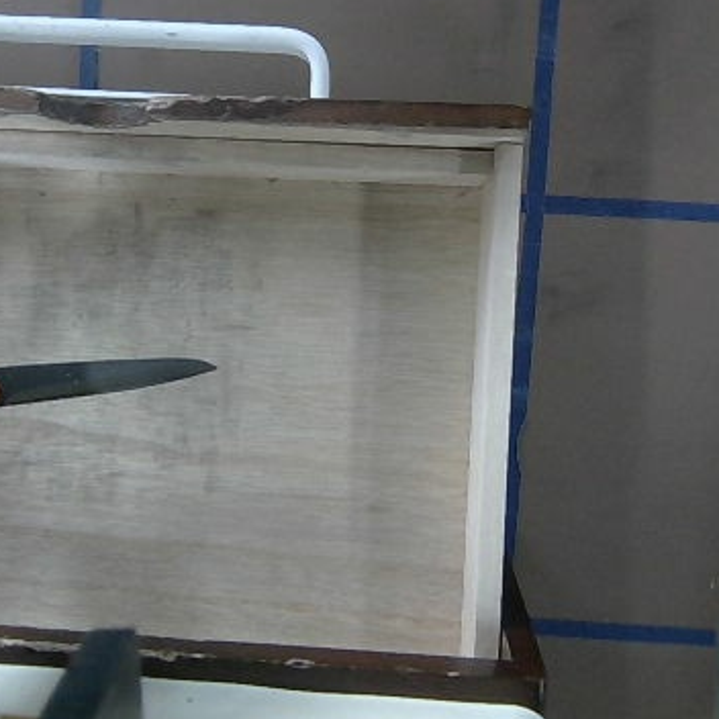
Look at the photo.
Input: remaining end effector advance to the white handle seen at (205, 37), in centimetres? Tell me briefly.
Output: The white handle seen at (205, 37): 22.9 cm.
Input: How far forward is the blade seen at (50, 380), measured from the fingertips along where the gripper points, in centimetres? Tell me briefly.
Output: 16.3 cm or so.
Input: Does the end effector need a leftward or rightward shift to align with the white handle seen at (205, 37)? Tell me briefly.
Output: Looks like left.
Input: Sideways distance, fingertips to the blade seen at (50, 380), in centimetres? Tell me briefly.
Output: Roughly 11.5 cm to the left.
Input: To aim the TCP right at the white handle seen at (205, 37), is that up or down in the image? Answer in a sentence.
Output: Nudge it up.
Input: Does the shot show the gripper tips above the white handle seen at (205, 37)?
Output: No.
